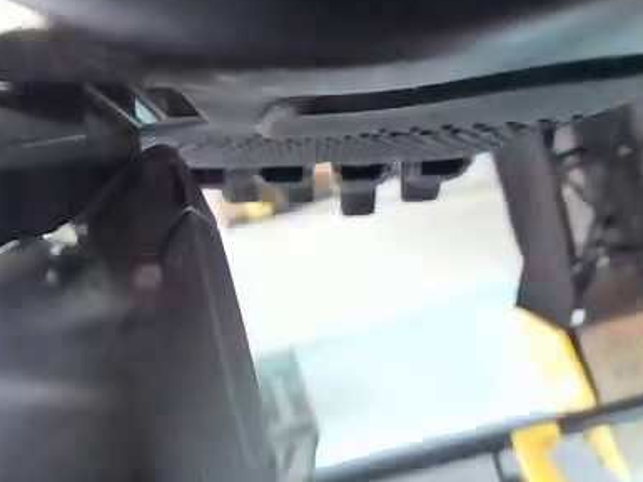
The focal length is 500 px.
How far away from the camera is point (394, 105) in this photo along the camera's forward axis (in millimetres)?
71

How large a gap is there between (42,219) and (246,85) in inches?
1.17

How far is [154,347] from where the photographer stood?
5.9cm

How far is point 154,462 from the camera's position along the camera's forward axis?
61 millimetres

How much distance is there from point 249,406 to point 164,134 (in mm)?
43

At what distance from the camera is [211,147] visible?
81 millimetres

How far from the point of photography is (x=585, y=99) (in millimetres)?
71

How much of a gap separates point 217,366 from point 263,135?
0.115 ft

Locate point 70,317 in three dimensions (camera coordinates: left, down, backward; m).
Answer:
(0.028, 0.008, -0.053)

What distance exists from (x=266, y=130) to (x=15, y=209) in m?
0.036

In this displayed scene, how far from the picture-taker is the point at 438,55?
6.0 centimetres

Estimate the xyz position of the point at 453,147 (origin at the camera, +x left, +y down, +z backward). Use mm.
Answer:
(-23, -16, -90)

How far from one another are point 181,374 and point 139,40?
40 millimetres

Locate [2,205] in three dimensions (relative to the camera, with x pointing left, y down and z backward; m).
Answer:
(0.039, -0.004, -0.058)

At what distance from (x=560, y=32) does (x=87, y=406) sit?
6.8 centimetres

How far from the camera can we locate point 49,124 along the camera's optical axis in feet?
0.193

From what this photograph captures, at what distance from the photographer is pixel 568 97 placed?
0.070 meters

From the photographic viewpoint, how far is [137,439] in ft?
0.192
